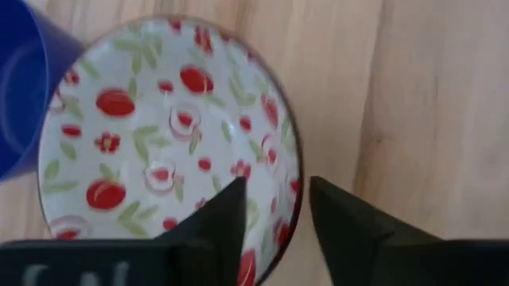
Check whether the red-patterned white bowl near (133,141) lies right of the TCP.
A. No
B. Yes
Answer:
A. No
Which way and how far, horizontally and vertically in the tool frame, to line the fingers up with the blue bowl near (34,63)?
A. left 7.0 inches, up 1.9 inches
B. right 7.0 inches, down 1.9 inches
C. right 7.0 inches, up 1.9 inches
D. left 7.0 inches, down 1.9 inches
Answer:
A. left 7.0 inches, up 1.9 inches
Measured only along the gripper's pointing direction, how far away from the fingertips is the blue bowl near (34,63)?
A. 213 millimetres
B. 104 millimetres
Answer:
B. 104 millimetres
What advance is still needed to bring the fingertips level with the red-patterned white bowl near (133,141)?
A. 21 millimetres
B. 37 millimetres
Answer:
B. 37 millimetres
